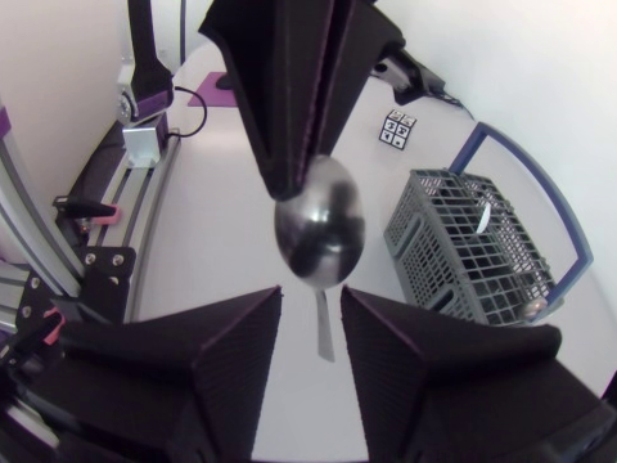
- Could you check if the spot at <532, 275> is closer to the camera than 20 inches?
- yes
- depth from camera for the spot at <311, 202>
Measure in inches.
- roughly 3.5 inches
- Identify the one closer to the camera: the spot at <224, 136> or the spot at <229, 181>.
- the spot at <229, 181>
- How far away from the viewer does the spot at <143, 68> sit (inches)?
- roughly 12.0 inches
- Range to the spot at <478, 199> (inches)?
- roughly 12.8 inches
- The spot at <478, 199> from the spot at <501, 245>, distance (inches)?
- roughly 2.9 inches
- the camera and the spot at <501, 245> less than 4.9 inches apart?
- no
